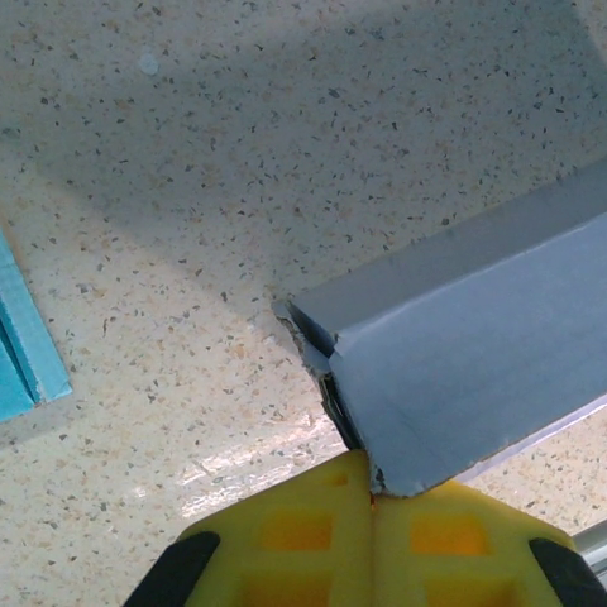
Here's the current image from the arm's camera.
Prompt: What left-right and up-down translation of the end effector aligns it with the box at (557,316), leaving depth alone (cm)? Roughly is fine.
Response: Move the gripper 3 cm right and 3 cm up.

Prompt: How far away along the pointing direction is the box at (557,316) from the gripper fingertips (cm)? Roughly is fine.
Response: The box at (557,316) is 1 cm ahead.

